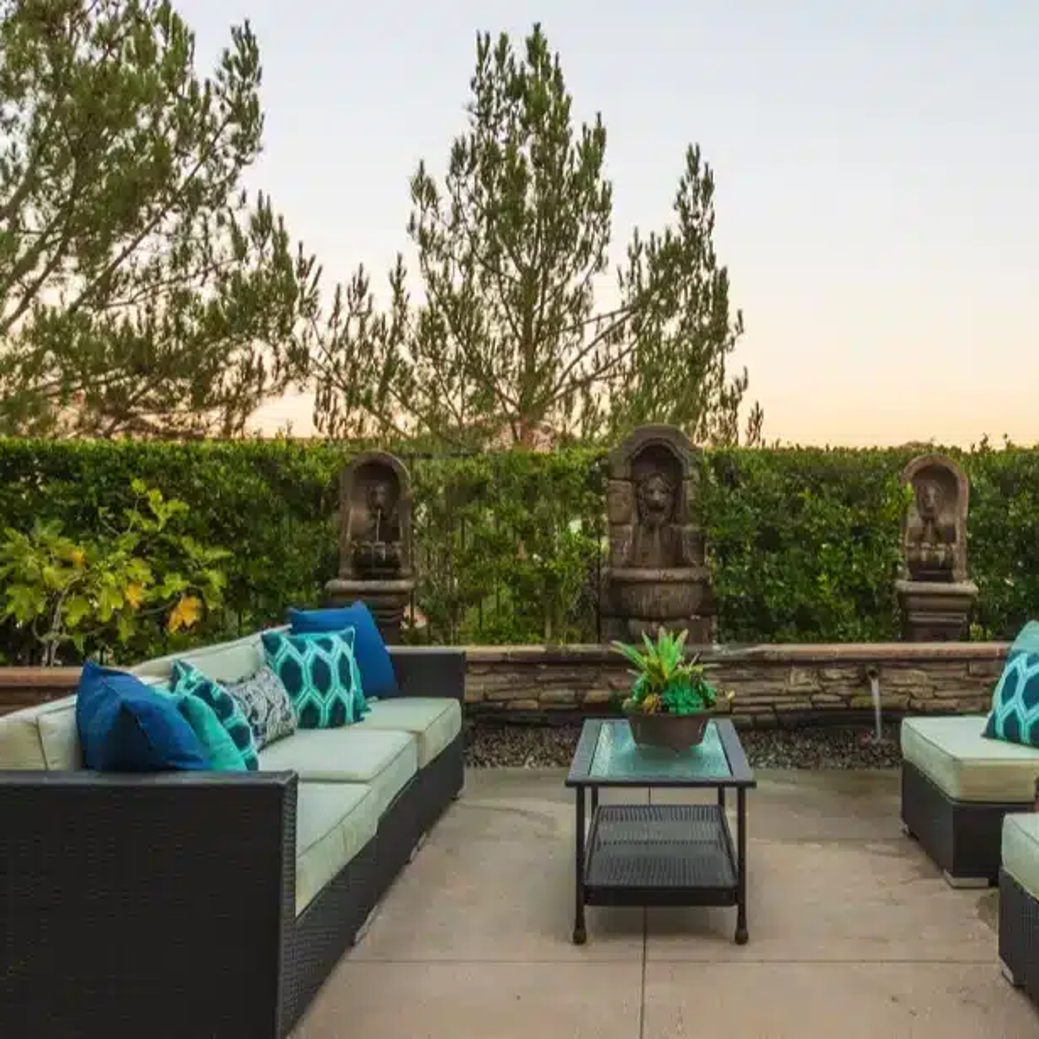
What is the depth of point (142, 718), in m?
2.660
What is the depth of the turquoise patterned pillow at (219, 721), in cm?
333.2
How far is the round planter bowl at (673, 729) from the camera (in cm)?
398.8
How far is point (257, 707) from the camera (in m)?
4.023
